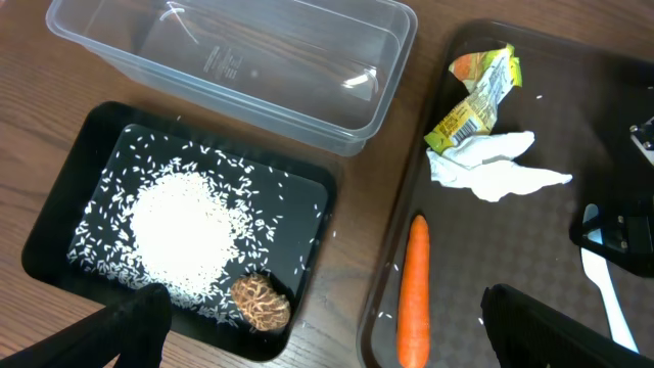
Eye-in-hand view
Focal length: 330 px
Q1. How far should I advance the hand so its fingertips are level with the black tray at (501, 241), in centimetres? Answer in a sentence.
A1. Ignoring sideways offset, the black tray at (501, 241) is ahead of the fingertips along the tool axis by 20.8cm.

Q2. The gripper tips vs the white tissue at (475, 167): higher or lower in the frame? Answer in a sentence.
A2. The gripper tips are lower in the frame.

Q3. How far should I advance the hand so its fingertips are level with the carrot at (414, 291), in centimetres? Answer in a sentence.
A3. Ignoring sideways offset, the carrot at (414, 291) is ahead of the fingertips along the tool axis by 16.7cm.

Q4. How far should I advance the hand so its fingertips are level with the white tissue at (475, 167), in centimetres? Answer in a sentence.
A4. Ignoring sideways offset, the white tissue at (475, 167) is ahead of the fingertips along the tool axis by 23.0cm.

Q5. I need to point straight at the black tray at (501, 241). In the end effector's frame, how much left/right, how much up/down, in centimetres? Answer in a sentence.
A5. The in-plane displacement from the gripper axis to the black tray at (501, 241) amounts to 17.6cm to the right and 12.9cm down.

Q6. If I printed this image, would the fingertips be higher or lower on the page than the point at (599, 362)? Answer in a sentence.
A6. The fingertips are higher in the image.

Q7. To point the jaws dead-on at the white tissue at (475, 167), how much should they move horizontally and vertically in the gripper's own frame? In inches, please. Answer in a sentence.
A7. The in-plane displacement from the gripper axis to the white tissue at (475, 167) amounts to 5.7in to the right and 2.2in down.

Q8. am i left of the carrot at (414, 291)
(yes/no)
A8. Yes

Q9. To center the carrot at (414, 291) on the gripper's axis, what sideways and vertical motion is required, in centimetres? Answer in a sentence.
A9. The sideways and vertical offset from the gripper's axis to the carrot at (414, 291) is 8.1cm to the right and 15.7cm down.

